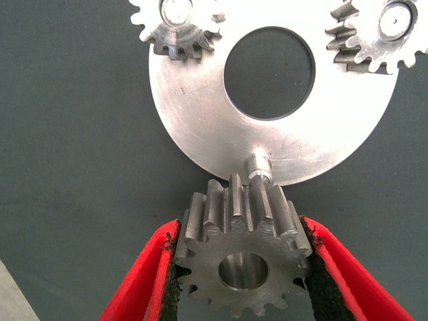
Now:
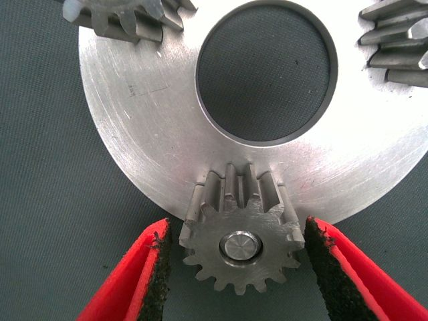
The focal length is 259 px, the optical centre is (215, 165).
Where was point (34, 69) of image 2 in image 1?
[113, 76]
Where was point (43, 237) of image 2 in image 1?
[112, 194]
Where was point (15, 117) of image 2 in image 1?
[98, 108]
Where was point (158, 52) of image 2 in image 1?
[199, 65]
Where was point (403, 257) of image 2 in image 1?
[370, 200]
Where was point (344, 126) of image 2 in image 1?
[321, 106]
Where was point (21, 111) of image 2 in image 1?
[102, 104]
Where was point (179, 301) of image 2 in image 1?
hidden
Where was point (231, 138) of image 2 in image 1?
[245, 117]
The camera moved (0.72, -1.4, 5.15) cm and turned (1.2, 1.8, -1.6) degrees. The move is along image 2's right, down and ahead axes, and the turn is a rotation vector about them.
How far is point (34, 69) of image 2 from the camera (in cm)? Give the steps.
Same point in image 1: (113, 76)
Lens distortion: small
Without the rotation = (113, 76) rotated by (-1.2, -1.8, 1.6) degrees = (107, 78)
Disparity in x = 107 - 34 = 73 px
Pixels from centre = 107 - 215 = -108 px
Depth = (focal length * move right - pixels from centre * move ahead) / disparity = (259 * 0.72 - (-108) * 5.15) / 73 = (186.48 - (-556.2)) / 73 = 742.68 / 73 = 10.2 cm
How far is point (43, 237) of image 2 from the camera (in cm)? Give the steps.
Same point in image 1: (112, 194)
Lens distortion: small
Without the rotation = (112, 194) rotated by (-1.2, -1.8, 1.6) degrees = (101, 197)
Disparity in x = 101 - 43 = 58 px
Pixels from centre = 101 - 215 = -114 px
Depth = (focal length * move right - pixels from centre * move ahead) / disparity = (259 * 0.72 - (-114) * 5.15) / 58 = (186.48 - (-587.1)) / 58 = 773.58 / 58 = 13.3 cm
